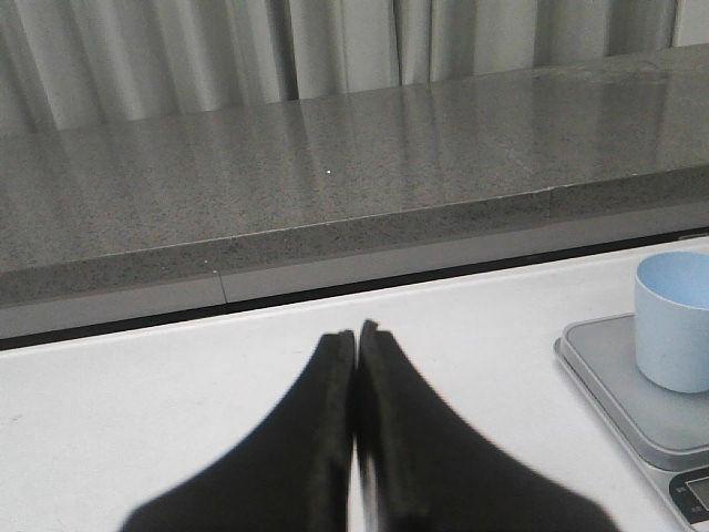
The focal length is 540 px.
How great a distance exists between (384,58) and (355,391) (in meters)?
1.10

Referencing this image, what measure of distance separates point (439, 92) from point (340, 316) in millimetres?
633

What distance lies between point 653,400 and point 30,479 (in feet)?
1.58

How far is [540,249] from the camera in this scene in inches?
25.07

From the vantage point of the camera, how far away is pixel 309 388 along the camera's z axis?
9.3 centimetres

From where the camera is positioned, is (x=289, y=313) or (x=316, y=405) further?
(x=289, y=313)

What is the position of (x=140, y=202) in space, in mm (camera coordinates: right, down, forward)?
(-273, -50, 692)

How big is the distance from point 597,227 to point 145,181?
0.59 meters

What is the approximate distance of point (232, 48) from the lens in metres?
1.13

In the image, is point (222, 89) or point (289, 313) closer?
point (289, 313)

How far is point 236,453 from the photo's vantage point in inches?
2.86

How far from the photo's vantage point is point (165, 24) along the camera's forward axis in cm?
108.4

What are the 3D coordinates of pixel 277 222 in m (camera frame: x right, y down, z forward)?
(-0.085, -0.021, 0.594)

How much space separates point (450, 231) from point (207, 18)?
74.4cm

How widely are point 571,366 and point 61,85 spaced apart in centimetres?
106.0

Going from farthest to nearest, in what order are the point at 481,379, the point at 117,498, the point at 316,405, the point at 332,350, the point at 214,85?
the point at 214,85, the point at 481,379, the point at 117,498, the point at 332,350, the point at 316,405

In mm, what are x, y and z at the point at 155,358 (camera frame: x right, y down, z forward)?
(-204, 120, 558)

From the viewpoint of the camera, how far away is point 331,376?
9.8cm

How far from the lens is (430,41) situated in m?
1.13

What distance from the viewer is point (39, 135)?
43.20 inches

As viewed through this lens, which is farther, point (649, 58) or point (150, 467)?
point (649, 58)

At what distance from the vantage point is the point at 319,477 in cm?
6.7

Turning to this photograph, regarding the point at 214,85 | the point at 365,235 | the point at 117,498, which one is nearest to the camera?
the point at 117,498
